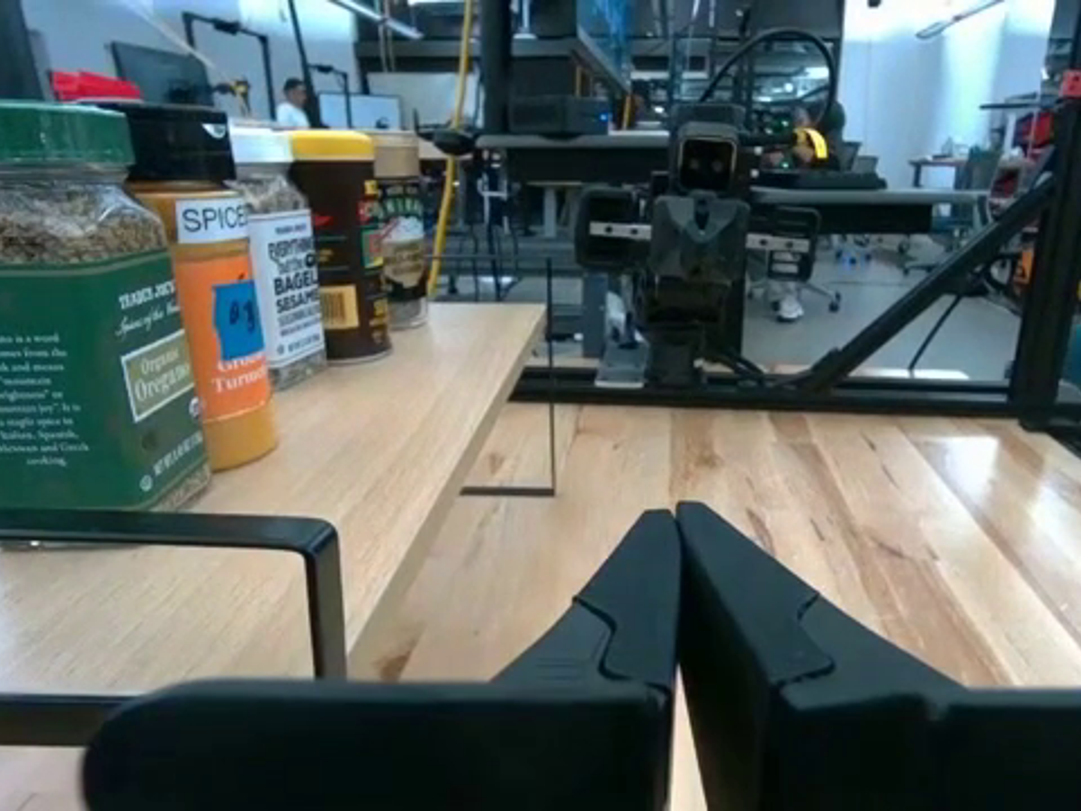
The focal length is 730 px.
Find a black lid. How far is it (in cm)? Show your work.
Position in the image: (181, 134)
Edge pixels: (165, 104), (165, 179)
Apparent size = 179 − 104 = 75 px
Actual size ≈ 2.0 cm
Depth = focal length × actual size / apparent size = 730 × 2.0 / 75 = 19.5 cm
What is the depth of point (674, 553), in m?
0.086
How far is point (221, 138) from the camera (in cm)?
22.1
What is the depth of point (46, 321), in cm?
16.6
